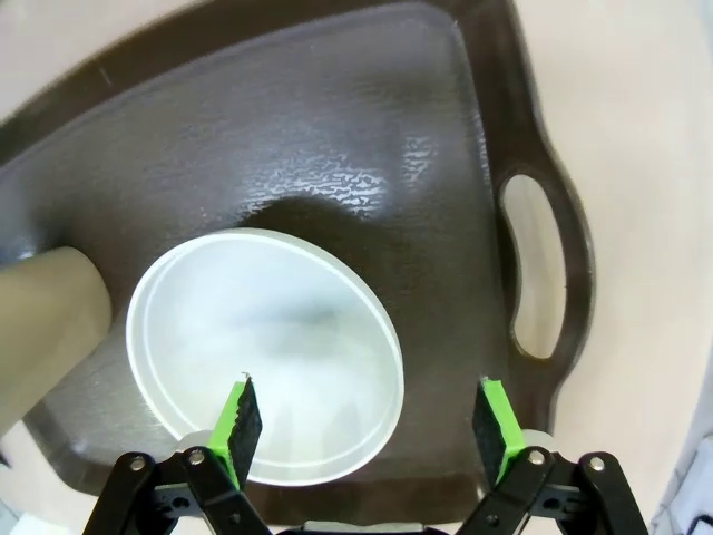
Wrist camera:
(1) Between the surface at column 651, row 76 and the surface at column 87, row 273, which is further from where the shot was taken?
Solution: The surface at column 87, row 273
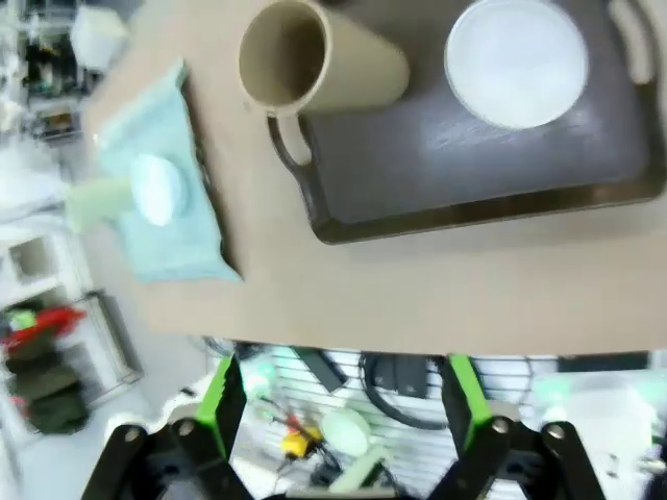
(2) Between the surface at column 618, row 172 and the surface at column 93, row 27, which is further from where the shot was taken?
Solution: The surface at column 93, row 27
